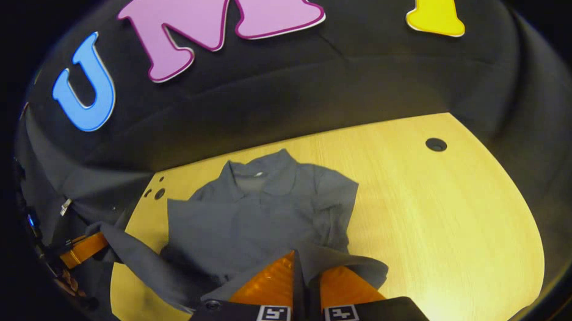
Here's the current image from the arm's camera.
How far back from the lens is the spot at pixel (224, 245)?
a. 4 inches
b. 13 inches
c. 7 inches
b
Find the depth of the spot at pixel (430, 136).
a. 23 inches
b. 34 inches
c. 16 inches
c
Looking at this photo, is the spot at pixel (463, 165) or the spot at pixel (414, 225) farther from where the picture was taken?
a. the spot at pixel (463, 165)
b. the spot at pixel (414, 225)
a
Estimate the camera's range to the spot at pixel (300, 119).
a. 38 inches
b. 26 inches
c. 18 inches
c
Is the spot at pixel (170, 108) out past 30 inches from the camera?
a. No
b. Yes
a
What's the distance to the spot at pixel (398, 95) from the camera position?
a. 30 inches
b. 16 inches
b
